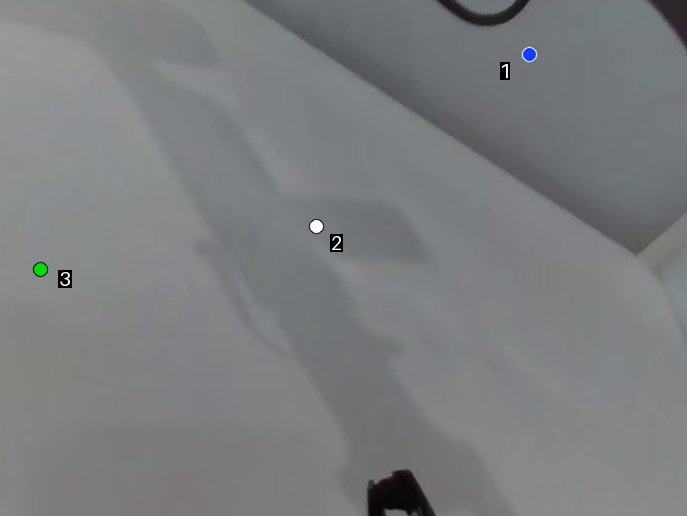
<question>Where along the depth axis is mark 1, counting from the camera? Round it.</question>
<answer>~0.63m</answer>
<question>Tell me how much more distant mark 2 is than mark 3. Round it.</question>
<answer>~0.13m</answer>
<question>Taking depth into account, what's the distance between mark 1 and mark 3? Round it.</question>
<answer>~0.39m</answer>
